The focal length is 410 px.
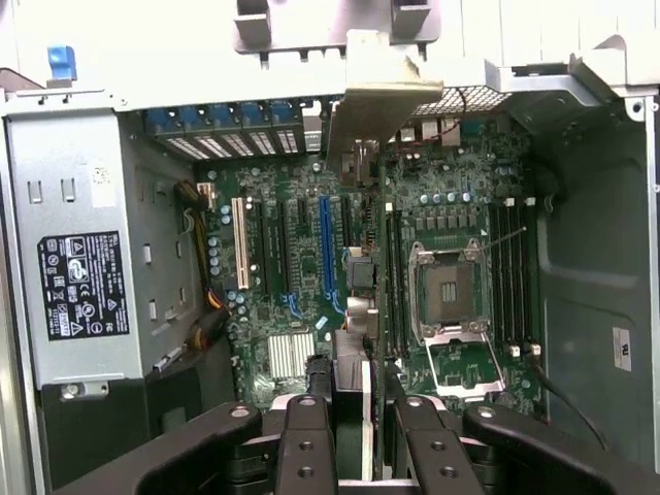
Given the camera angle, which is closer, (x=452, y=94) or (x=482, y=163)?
(x=452, y=94)

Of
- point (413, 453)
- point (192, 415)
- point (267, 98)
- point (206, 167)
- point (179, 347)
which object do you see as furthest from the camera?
point (206, 167)

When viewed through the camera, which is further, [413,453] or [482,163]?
[482,163]

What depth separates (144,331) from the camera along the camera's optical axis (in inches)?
10.24

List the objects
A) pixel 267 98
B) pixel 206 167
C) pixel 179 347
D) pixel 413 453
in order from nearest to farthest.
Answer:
pixel 413 453
pixel 267 98
pixel 179 347
pixel 206 167

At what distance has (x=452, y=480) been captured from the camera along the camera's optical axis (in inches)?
2.88

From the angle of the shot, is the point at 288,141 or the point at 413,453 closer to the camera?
the point at 413,453

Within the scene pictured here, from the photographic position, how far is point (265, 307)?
15.50 inches

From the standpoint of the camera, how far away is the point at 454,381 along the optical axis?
0.40 meters

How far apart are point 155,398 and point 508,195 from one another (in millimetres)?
351

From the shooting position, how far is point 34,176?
244 millimetres

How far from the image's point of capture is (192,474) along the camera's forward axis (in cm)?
8.6

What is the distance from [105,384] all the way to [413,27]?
0.40 m

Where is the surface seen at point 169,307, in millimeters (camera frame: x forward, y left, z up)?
(308, 121, -42)

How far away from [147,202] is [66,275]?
69 millimetres

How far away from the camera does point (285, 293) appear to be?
392 millimetres

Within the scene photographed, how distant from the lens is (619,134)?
27.4 cm

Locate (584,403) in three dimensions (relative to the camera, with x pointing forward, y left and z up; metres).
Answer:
(0.344, -0.219, -0.130)

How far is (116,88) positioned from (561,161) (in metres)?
0.35

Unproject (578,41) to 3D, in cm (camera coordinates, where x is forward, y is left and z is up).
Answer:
(41.0, -25.4, 21.6)

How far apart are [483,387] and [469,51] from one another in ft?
1.08

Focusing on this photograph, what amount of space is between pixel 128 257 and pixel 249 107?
0.401ft

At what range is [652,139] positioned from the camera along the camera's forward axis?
9.74 inches
